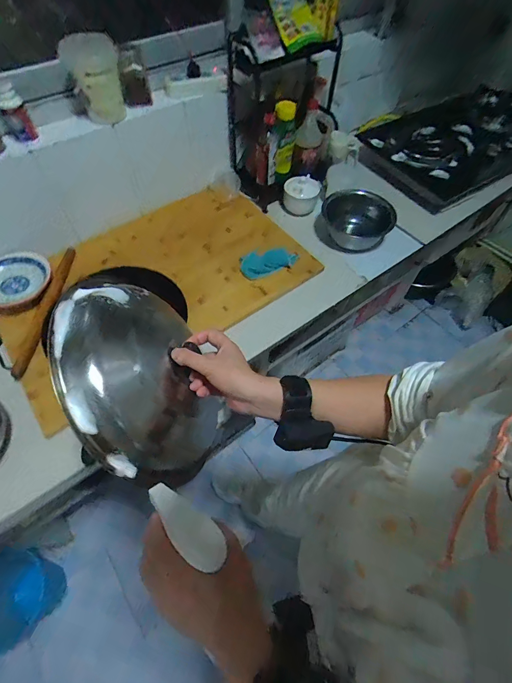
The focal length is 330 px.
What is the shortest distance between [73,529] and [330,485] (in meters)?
1.12

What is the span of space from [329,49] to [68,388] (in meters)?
1.06

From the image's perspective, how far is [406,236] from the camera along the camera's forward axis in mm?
1038

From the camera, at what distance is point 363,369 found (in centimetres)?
166.9

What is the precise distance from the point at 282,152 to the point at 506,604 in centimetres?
110.6

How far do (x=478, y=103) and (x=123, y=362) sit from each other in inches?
65.37

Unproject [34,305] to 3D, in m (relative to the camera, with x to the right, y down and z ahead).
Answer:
(-0.565, -0.093, 0.856)

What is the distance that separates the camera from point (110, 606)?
112.9cm

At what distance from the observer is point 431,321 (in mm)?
1741

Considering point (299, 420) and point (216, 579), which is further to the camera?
point (299, 420)

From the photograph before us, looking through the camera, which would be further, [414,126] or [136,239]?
[414,126]

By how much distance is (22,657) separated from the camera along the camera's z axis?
1058 mm

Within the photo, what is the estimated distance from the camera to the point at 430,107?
1308 millimetres

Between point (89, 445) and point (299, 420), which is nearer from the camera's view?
point (89, 445)

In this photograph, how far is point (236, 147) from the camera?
1028 millimetres

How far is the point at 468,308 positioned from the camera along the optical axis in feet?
5.60

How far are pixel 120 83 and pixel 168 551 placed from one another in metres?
0.99

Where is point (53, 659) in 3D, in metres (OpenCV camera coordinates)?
(-0.650, 1.018, 1.073)

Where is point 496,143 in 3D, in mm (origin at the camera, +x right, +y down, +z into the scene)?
(863, -709, 1198)

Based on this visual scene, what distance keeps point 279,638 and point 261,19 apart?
3.814 ft

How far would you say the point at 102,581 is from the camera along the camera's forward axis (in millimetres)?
1145

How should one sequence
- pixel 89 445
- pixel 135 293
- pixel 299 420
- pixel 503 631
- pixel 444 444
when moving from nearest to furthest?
pixel 503 631 → pixel 444 444 → pixel 89 445 → pixel 299 420 → pixel 135 293

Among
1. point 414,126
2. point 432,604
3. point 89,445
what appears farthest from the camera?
point 414,126
